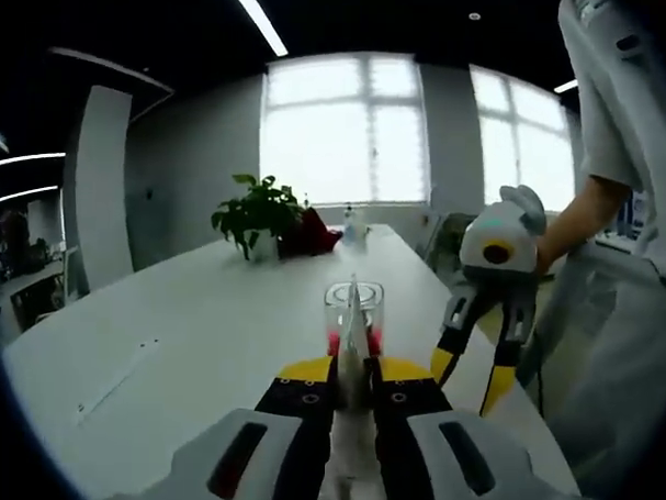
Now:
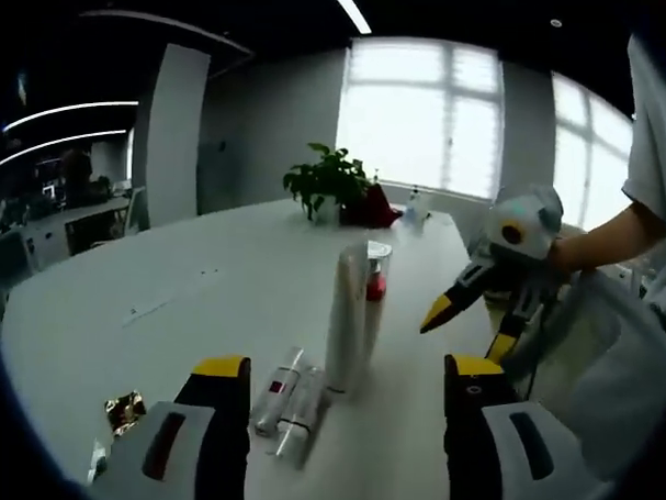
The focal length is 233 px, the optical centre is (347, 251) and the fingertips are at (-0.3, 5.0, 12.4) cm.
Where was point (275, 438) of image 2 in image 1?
out of view
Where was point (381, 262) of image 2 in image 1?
[371, 311]
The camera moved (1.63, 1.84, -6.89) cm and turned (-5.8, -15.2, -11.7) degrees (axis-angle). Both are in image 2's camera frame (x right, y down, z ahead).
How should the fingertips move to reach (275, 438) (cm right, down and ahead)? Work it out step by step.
Same point in image 1: out of view, so can't triangulate
Estimated depth ≈ 15.4 cm
Right of the camera ≈ -6.5 cm
Down from the camera ≈ 16.9 cm
From the fingertips = (right, down, depth) − fingertips = (-6.5, 16.9, 15.4) − (-0.3, 5.0, 12.4) = (-6.2, 11.9, 3.0) cm
Is that point where the fingertips would close? no
